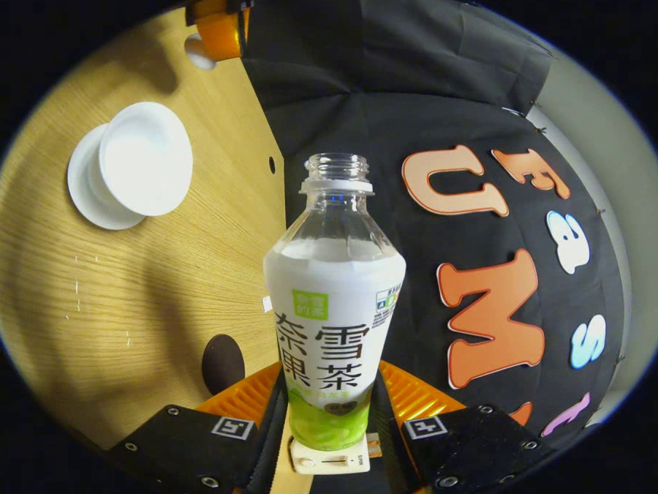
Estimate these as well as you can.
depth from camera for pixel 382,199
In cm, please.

about 61.7 centimeters

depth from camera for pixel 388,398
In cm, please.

about 8.7 centimeters

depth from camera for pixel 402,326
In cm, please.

about 49.8 centimeters

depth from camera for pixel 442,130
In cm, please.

about 67.2 centimeters

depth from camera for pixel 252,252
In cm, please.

about 39.8 centimeters

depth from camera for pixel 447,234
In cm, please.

about 55.1 centimeters

